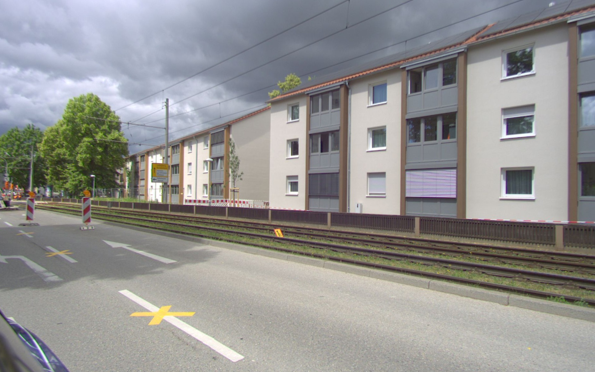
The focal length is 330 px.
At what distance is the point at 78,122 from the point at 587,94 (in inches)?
2408

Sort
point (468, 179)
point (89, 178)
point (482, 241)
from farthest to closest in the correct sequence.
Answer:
point (89, 178) > point (468, 179) > point (482, 241)

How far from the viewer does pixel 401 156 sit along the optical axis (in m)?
17.5

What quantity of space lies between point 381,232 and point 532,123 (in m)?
8.33

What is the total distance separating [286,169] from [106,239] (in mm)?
15107

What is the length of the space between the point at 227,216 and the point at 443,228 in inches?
500

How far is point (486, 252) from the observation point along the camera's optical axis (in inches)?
352

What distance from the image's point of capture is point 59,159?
187ft

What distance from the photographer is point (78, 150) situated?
5152 cm

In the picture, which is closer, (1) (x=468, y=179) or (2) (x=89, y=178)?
(1) (x=468, y=179)

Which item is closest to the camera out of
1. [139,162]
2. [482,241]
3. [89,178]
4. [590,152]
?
[482,241]

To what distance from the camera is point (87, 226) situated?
50.6 feet

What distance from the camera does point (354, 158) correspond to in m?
20.2

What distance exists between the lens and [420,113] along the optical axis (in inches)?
659

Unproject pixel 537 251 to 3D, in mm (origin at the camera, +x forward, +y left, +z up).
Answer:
(8402, -6173, -1628)

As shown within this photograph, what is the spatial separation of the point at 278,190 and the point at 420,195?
11272 mm

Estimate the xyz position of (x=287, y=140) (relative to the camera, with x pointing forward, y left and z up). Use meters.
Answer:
(24.34, 0.68, 3.31)

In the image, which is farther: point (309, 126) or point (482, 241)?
point (309, 126)

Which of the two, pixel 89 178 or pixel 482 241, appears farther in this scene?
pixel 89 178

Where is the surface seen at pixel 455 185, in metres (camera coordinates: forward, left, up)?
(15.53, -7.51, 0.02)

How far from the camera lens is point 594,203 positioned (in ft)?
39.9

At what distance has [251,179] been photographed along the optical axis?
33.1 metres

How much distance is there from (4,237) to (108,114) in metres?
52.3
